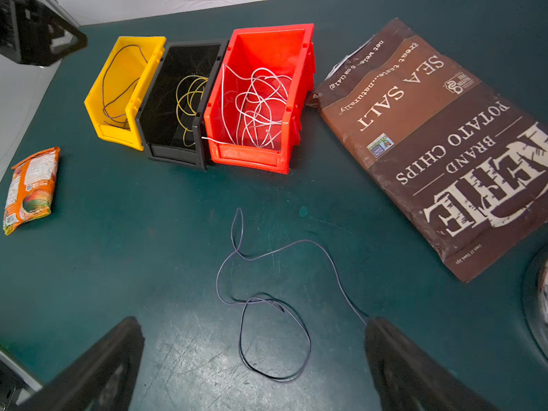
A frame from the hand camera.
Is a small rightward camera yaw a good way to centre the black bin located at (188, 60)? no
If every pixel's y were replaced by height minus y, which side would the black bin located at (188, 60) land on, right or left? left
